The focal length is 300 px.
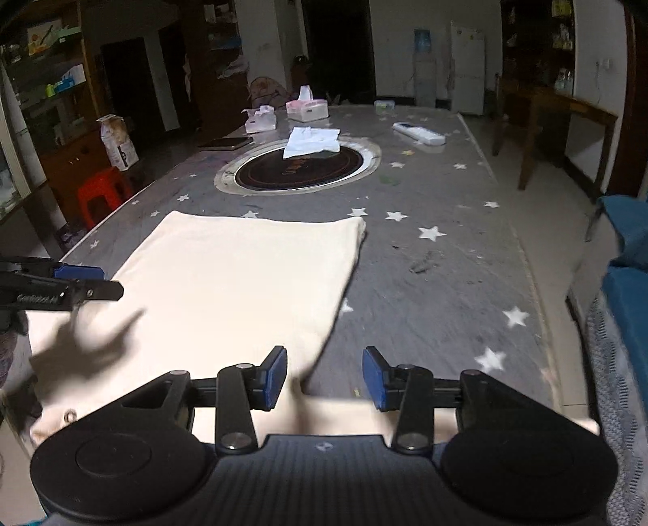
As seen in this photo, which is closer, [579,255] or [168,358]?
[168,358]

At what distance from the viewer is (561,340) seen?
86.6 cm

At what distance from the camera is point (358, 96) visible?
404.4cm

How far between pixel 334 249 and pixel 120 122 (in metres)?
2.34

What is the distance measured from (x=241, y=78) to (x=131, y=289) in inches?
168.81

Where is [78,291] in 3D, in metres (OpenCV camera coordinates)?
(-0.191, 0.009, 0.176)

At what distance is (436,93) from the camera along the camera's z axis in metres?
3.67

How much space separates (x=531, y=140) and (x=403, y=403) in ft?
7.24

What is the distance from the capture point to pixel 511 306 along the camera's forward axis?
0.23 m

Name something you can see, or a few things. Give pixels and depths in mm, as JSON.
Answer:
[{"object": "round black plate", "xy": [300, 168], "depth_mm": 507}, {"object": "table", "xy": [446, 259], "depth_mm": 281}]

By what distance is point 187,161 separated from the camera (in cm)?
65.0

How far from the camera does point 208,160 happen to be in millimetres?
623

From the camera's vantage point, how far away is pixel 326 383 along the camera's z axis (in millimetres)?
198

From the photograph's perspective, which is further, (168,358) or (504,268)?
(504,268)

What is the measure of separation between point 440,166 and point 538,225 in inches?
57.09

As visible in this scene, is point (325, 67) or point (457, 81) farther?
point (325, 67)

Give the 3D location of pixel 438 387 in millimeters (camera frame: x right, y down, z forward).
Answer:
(36, 34, 85)

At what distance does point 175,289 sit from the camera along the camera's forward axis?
10.93 inches
